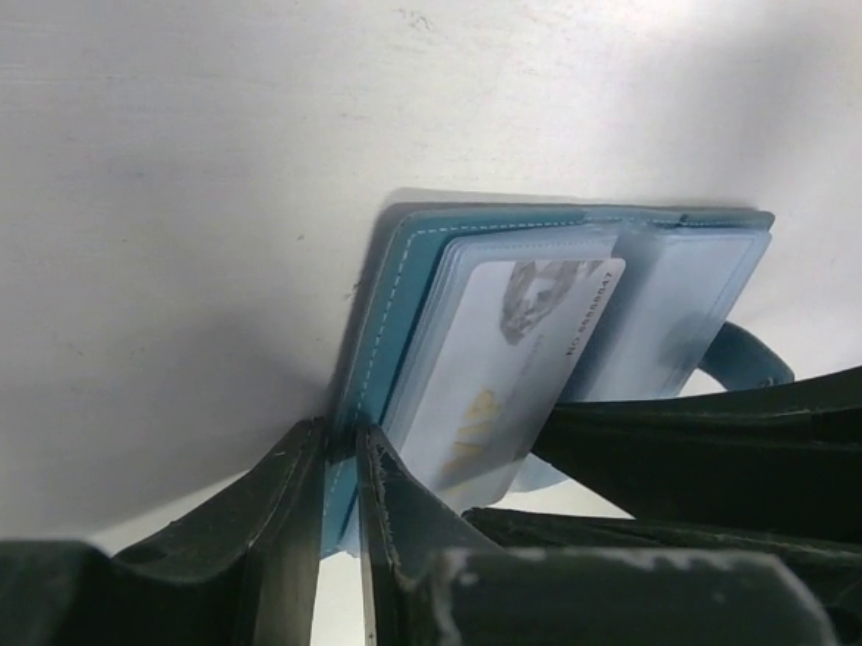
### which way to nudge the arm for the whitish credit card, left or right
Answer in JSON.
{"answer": "right"}

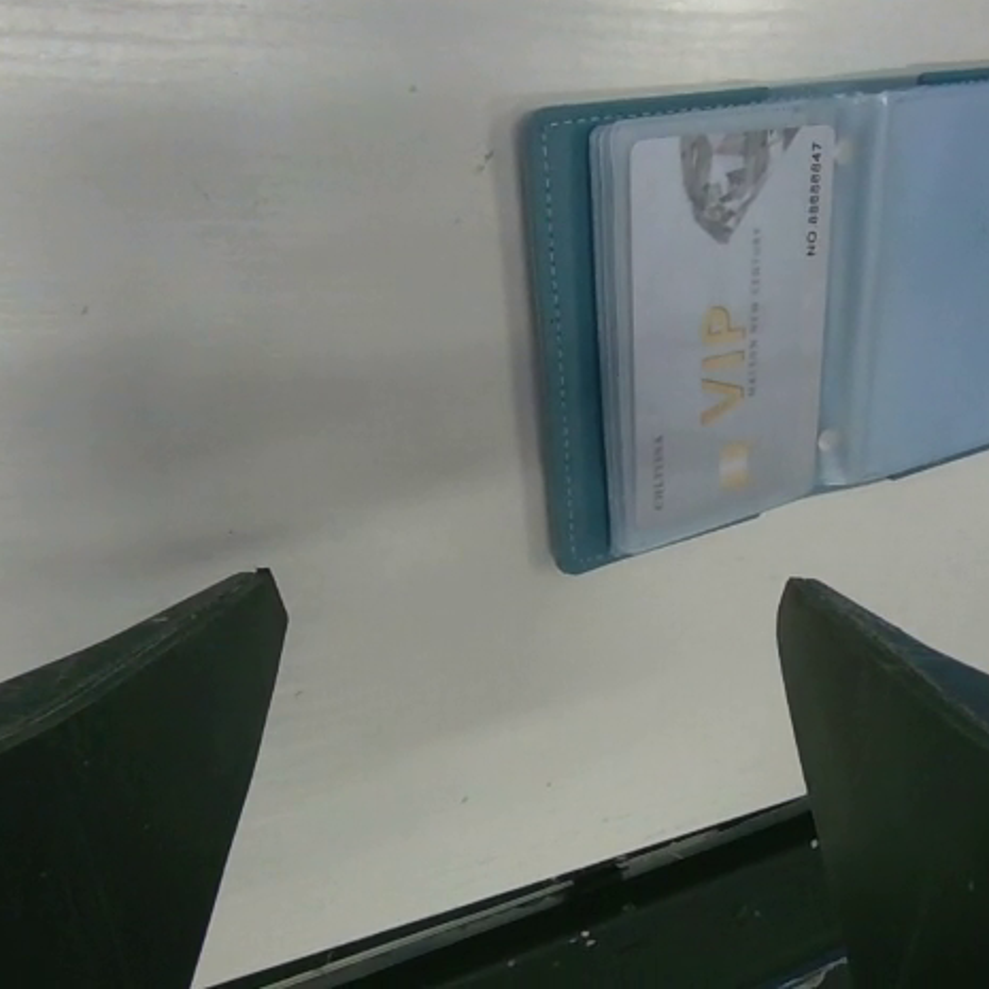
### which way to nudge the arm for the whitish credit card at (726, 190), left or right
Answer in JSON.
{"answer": "right"}

